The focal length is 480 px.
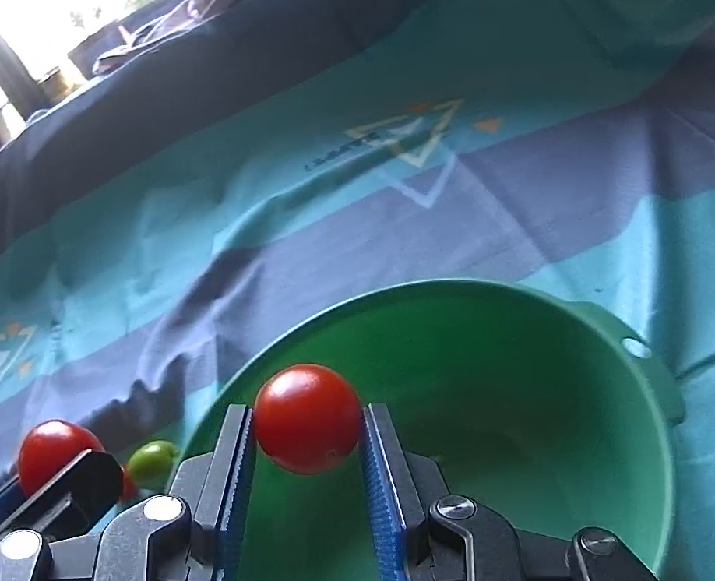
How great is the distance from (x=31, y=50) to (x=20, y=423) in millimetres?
1137

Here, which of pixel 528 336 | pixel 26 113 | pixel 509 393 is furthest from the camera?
pixel 26 113

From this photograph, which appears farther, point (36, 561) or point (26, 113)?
point (26, 113)

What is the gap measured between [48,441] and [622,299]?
11.63 inches

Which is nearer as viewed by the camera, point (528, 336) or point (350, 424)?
point (350, 424)

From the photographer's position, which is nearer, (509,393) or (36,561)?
(36,561)

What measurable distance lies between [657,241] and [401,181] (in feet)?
0.769

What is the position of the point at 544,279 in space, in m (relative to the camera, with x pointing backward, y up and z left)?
(-0.299, 0.007, -0.123)

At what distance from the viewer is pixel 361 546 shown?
8.62 inches

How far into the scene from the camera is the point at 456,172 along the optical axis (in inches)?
16.17

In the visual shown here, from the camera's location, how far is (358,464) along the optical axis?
254 mm

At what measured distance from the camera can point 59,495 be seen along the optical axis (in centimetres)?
10.6

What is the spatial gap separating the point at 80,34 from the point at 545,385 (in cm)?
142.4

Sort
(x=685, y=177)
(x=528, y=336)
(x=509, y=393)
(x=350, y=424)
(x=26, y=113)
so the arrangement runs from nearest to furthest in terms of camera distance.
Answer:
(x=350, y=424) < (x=528, y=336) < (x=509, y=393) < (x=685, y=177) < (x=26, y=113)

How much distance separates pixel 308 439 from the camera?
0.108 meters

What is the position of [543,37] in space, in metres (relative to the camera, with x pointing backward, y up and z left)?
(-0.460, 0.281, -0.215)

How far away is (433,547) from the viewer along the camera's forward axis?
0.247 feet

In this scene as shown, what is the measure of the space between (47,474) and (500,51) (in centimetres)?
55.8

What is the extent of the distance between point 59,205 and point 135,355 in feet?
0.990

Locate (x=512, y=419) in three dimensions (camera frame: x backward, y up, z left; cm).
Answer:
(-22.8, -6.4, -7.9)

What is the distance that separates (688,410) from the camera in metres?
0.204

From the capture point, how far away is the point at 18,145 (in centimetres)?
54.3

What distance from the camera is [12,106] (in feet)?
3.252
